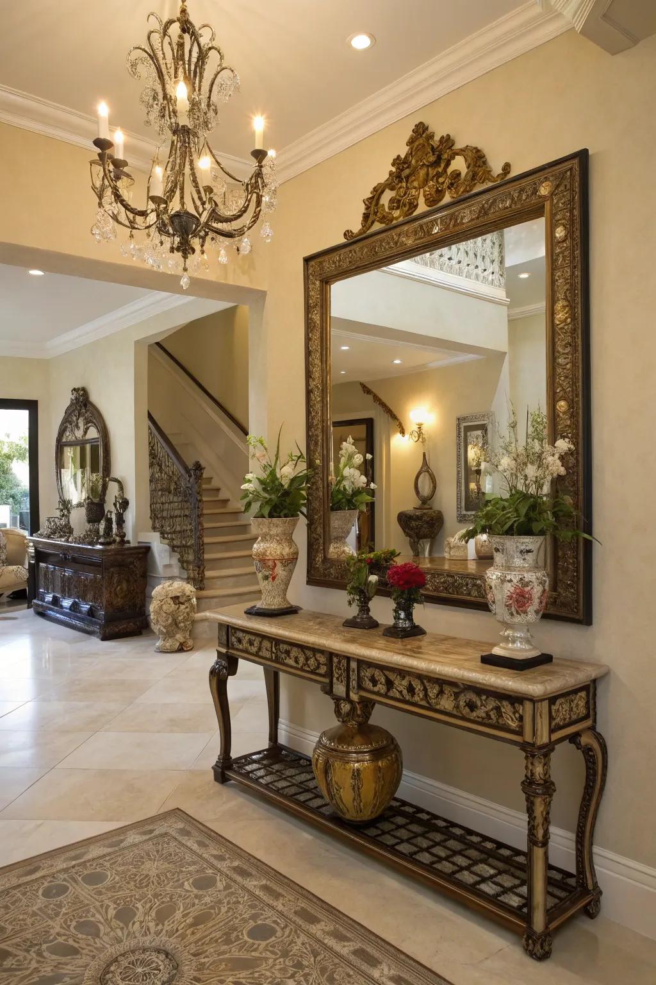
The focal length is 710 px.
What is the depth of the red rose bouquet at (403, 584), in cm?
275.4
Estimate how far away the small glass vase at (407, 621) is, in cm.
283.4
